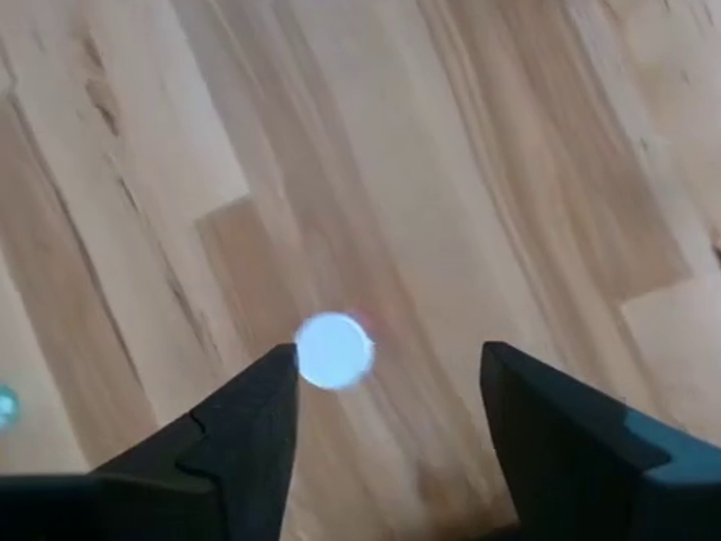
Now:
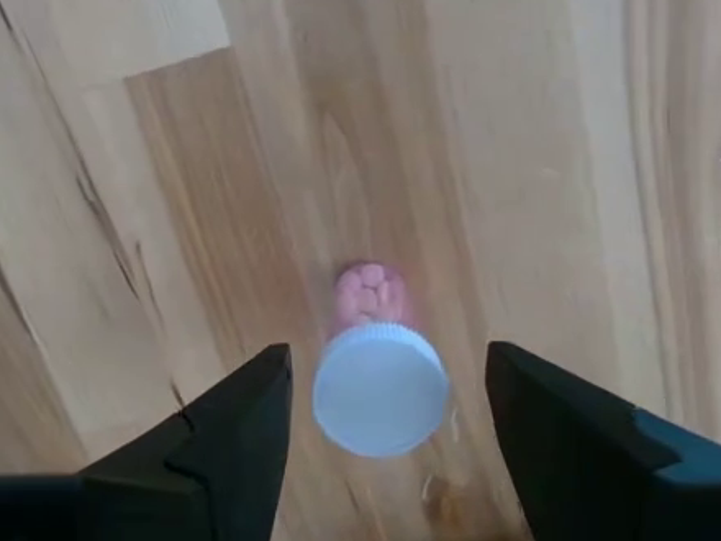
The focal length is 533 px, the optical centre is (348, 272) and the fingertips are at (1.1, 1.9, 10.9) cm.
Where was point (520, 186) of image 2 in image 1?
[432, 245]
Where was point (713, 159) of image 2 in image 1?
[549, 211]
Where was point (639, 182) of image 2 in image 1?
[507, 232]
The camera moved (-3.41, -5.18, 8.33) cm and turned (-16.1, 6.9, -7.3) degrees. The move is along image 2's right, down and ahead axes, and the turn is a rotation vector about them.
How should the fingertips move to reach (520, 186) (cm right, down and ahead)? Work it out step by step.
Same point in image 1: (432, 245)
Lens distortion: small
With the camera's turn undone = (432, 245) rotated by (16.1, -6.9, 7.3) degrees = (382, 98)
Disparity in x = 382 - 520 = -138 px
Pixels from centre = 382 - 348 = 34 px
Depth = (focal length * move right - pixels from centre * move ahead) / disparity = (533 * (-3.41) - 34 * 8.33) / (-138) = (-1817.53 - 283.22) / (-138) = -2100.75 / (-138) = 15.2 cm
Right of the camera = (x - centre x) * depth / focal length = (520 - 348) * 15.2 / 533 = 4.9 cm
Down from the camera = (y - centre y) * depth / focal length = (186 - 272) * 15.2 / 533 = -2.5 cm
From the fingertips = (right, down, depth) - fingertips = (4.9, -2.5, 15.2) - (1.1, 1.9, 10.9) = (3.8, -4.4, 4.3) cm
Would closing now pinch that exact spot? no
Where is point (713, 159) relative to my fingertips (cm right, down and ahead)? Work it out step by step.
Same point in image 1: (549, 211)
Lens distortion: small
With the camera's turn undone = (549, 211) rotated by (16.1, -6.9, 7.3) degrees = (505, 80)
Disparity in x = 505 - 713 = -208 px
Pixels from centre = 505 - 348 = 157 px
Depth = (focal length * move right - pixels from centre * move ahead) / disparity = (533 * (-3.41) - 157 * 8.33) / (-208) = (-1817.53 - 1307.81) / (-208) = -3125.34 / (-208) = 15.0 cm
Right of the camera = (x - centre x) * depth / focal length = (713 - 348) * 15.0 / 533 = 10.3 cm
Down from the camera = (y - centre y) * depth / focal length = (159 - 272) * 15.0 / 533 = -3.2 cm
From the fingertips = (right, down, depth) - fingertips = (10.3, -3.2, 15.0) - (1.1, 1.9, 10.9) = (9.2, -5.1, 4.1) cm
Would closing now pinch that exact spot? no
